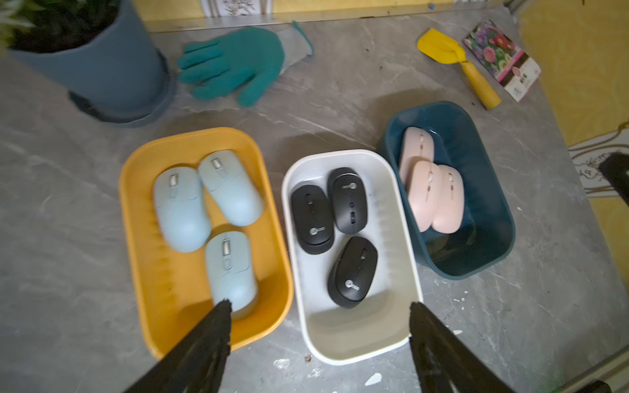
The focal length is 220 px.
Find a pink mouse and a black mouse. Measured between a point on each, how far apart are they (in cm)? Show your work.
Pink mouse: pixel (448, 215), depth: about 36.7 cm
Black mouse: pixel (352, 272), depth: about 31.9 cm
Offset in the image plane: about 18.4 cm
Depth offset = 36.7 - 31.9 = 4.8 cm
Straight-line distance = sqrt(offset in the image plane^2 + depth offset^2) = sqrt(18.4^2 + 4.8^2) = 19.0 cm
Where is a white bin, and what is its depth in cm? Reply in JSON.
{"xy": [346, 336], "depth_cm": 30.8}
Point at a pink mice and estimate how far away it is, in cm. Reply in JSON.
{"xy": [418, 143], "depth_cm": 38.1}
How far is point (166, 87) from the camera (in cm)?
33.4
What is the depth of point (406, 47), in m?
0.451
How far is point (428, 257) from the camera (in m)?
0.305
